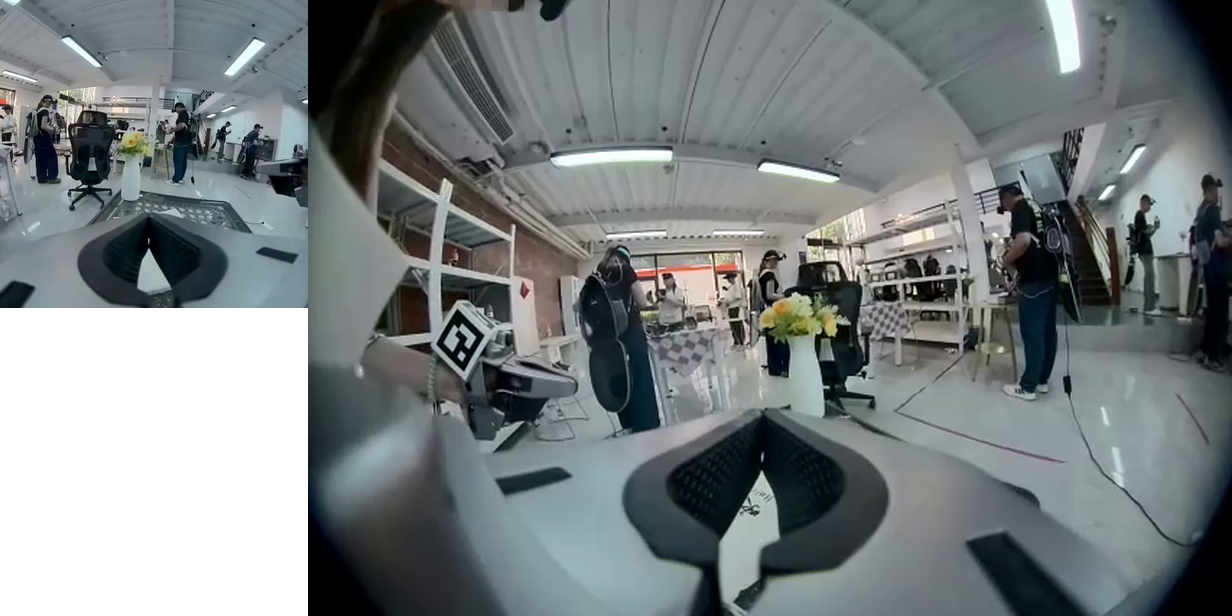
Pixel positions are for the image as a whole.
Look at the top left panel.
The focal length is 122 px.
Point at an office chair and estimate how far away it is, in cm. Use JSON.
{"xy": [89, 154], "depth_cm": 131.5}
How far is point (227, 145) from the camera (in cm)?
478.0
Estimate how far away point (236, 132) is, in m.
4.608
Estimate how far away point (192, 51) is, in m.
2.043
